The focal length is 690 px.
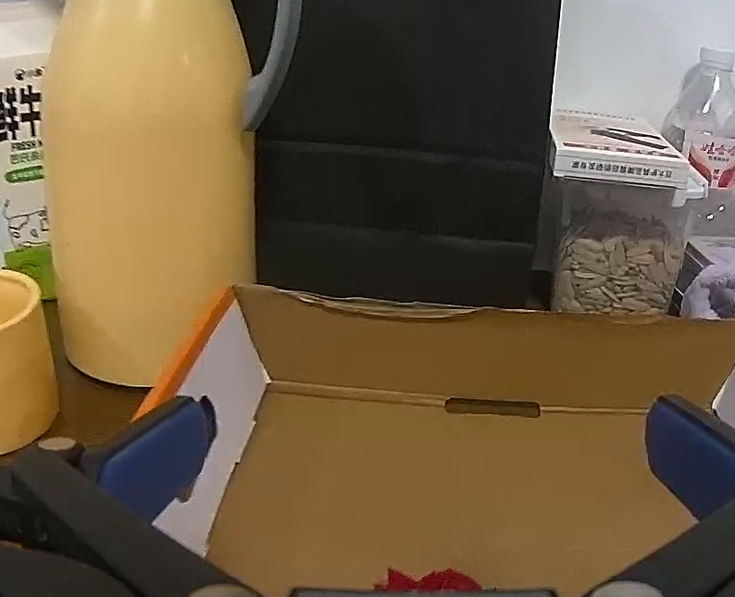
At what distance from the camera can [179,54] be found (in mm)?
355

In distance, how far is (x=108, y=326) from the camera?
1.316 ft

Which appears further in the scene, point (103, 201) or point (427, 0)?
point (427, 0)

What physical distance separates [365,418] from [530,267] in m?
0.196

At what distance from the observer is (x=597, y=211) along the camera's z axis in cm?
48.9

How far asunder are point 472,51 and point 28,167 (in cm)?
34.0

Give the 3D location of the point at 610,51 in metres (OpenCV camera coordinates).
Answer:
(0.213, -0.217, 0.556)

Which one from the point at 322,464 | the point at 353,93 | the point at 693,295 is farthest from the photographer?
the point at 353,93

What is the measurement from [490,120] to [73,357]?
33.3 cm

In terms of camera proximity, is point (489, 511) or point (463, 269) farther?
point (463, 269)

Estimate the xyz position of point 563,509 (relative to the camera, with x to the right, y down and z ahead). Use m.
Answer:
(0.099, 0.111, 0.337)

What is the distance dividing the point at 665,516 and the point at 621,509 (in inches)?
0.95

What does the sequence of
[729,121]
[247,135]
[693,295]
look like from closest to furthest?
[247,135] → [693,295] → [729,121]

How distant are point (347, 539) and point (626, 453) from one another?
6.74 inches

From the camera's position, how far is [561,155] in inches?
17.54

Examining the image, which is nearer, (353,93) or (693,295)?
(693,295)

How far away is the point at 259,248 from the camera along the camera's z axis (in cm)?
54.4

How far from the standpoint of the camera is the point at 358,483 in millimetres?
355

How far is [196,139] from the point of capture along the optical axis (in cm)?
37.5

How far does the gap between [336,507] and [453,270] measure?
0.243 metres

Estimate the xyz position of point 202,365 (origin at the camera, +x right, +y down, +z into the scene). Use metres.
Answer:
(-0.082, 0.034, 0.338)

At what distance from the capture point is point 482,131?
0.486m

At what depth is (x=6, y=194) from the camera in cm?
46.8
